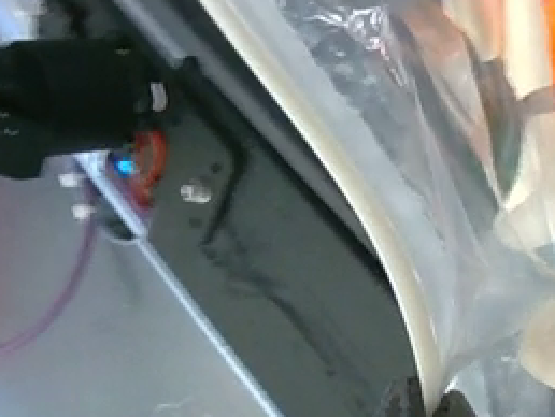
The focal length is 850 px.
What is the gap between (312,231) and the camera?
42.9 centimetres

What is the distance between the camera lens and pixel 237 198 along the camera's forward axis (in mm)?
471

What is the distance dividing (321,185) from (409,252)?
284 millimetres

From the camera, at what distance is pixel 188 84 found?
1.583 feet

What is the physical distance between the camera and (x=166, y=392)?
0.567 meters

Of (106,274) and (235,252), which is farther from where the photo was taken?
(106,274)

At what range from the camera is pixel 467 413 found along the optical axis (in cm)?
12.3

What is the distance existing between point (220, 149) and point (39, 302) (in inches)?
11.28

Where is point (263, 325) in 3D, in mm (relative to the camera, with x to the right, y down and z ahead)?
(-7, 65, 472)

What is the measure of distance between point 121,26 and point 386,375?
0.255 meters

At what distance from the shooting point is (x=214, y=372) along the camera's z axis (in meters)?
0.520

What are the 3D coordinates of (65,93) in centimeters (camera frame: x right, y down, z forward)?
(-10.6, -5.8, 46.9)

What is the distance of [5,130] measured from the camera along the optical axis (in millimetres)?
441

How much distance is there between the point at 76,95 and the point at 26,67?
2.7 centimetres

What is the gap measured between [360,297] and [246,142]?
105mm

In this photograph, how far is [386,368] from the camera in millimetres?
405

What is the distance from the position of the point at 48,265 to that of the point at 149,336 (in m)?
0.128

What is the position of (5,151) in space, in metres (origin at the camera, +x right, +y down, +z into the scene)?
(-0.131, -0.027, 0.450)

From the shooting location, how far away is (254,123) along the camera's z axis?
1.489ft
